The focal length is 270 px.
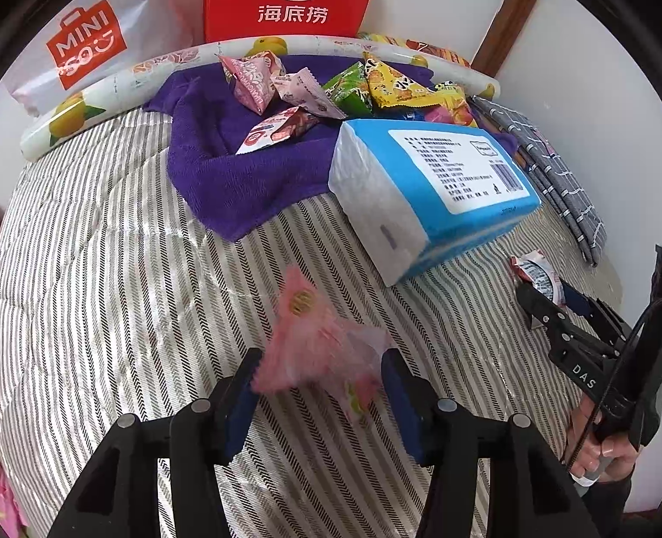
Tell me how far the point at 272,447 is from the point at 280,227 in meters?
0.125

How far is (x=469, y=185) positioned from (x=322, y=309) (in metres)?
0.109

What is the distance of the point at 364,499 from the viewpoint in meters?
0.097

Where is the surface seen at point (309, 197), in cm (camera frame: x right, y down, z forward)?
(-1.5, -5.0, 18.0)

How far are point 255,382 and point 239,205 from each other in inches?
3.89

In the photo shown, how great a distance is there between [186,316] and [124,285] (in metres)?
0.049

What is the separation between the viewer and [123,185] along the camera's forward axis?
0.157 metres

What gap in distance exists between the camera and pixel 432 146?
0.142 m

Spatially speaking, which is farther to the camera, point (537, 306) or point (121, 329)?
point (537, 306)

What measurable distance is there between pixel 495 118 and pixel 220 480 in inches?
20.66

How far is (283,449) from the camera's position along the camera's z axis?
10.4cm

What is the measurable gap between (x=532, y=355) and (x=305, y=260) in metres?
0.191

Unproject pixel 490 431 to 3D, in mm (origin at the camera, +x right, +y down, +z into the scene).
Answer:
(52, 51, 62)

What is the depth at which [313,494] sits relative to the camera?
9.5cm

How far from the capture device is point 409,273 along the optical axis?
144mm

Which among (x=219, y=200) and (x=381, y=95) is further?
(x=381, y=95)

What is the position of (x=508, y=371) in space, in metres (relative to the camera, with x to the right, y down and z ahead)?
(0.128, 0.070, 0.149)

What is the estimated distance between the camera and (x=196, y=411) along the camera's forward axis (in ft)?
0.217

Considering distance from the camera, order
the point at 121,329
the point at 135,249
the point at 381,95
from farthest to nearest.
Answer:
the point at 381,95 > the point at 135,249 > the point at 121,329

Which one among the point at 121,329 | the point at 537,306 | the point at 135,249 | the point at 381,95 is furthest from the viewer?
the point at 381,95

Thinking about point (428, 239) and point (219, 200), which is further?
point (219, 200)

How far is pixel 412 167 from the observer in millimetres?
126

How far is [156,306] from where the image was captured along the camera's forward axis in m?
0.124
